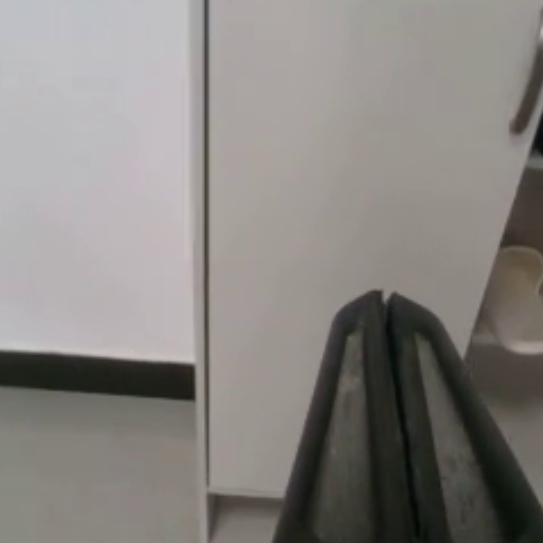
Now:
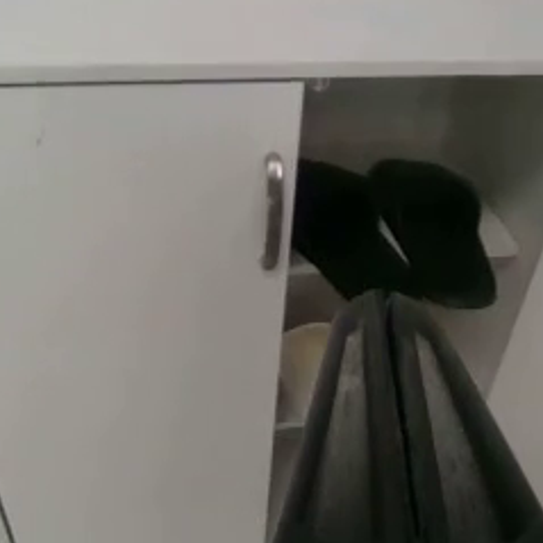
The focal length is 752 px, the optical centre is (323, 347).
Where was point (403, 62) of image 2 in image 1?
out of view
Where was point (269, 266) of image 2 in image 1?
[517, 131]
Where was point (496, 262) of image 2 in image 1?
out of view
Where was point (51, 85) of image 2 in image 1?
out of view
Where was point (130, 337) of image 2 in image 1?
[372, 189]
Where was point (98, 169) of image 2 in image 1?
out of view
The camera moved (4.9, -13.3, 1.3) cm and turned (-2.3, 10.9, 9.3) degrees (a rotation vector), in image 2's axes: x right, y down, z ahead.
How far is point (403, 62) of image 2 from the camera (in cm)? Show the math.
Match in image 1: out of view, so can't triangulate
Depth: about 46.1 cm
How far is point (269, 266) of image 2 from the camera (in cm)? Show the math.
Match in image 1: (517, 131)
Lens distortion: small
Without the rotation = (517, 131) rotated by (2.3, -10.9, -9.3) degrees = (333, 87)
Parallax in y = 87 - 266 = -179 px
Pixels from centre = 87 - 347 = -260 px
Depth = (focal length * move down - pixels from centre * move ahead) / parallax = (752 * (-13.3) - (-260) * 1.3) / (-179) = (-10001.6 - (-338)) / (-179) = -9663.6 / (-179) = 54.0 cm
